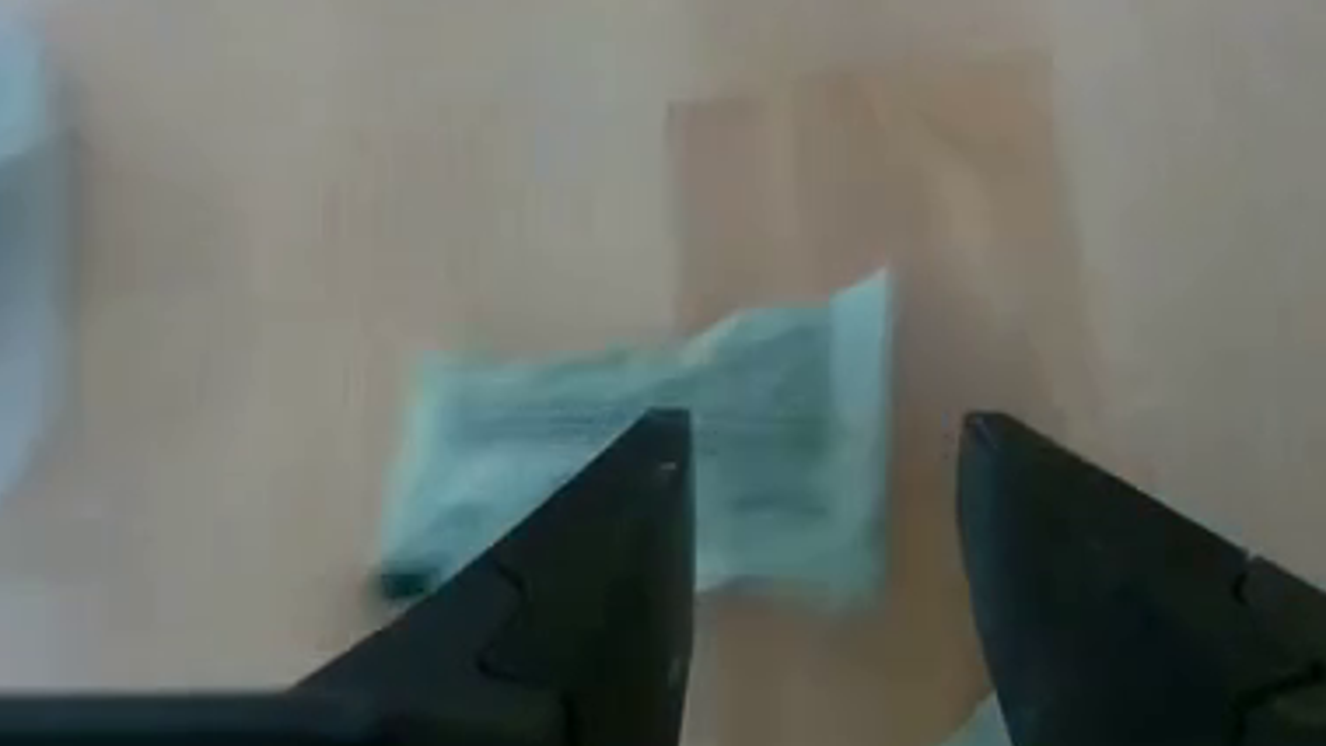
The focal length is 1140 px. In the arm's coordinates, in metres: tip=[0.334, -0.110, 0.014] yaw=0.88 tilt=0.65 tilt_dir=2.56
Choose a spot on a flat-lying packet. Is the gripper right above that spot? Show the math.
Flat-lying packet: pixel (788, 450)
Where the gripper would land: (832, 461)
Error right in the picture: about -0.005 m
Error up in the picture: about 0.001 m
Picture right, in the arm's axes = (cos(yaw), sin(yaw)) = (cos(0.88), sin(0.88)) = (0.637, 0.771)
Picture up, in the arm's axes = (-sin(yaw), cos(yaw)) = (-0.771, 0.637)
Move = error right * picture right + error up * picture up = -0.005 * (0.637, 0.771) + 0.001 * (-0.771, 0.637) = (-0.004, -0.003) m
Goal = tip + move = (0.334, -0.110) + (-0.004, -0.003) = (0.330, -0.113) m
Distance to move = sqrt((-0.004)^2 + (-0.003)^2) = 0.005 m
Lined up (within 0.02 m)? 0.005 < 0.02, so yes
